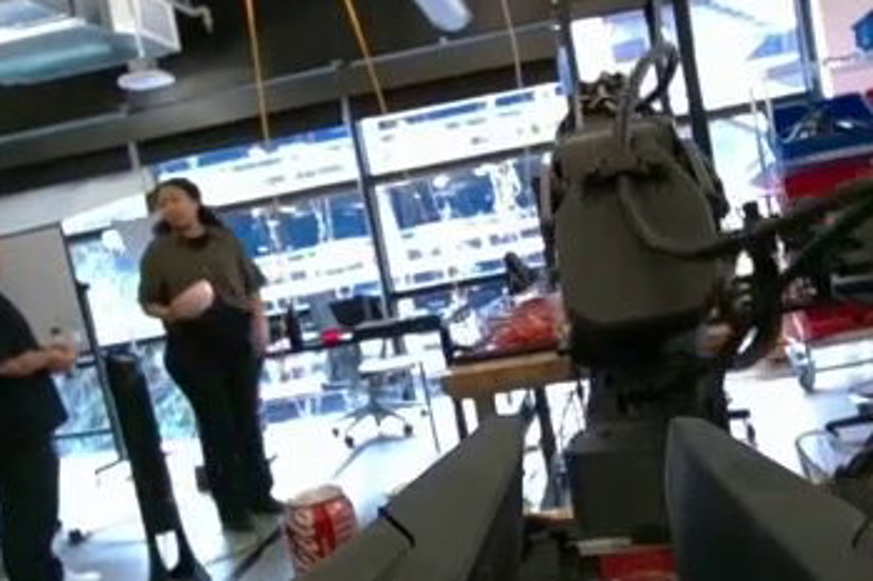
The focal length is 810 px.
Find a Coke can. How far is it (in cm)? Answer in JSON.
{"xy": [318, 522], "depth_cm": 74.7}
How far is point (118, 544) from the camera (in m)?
3.922
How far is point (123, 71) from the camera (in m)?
5.022
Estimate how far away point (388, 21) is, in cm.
483.2
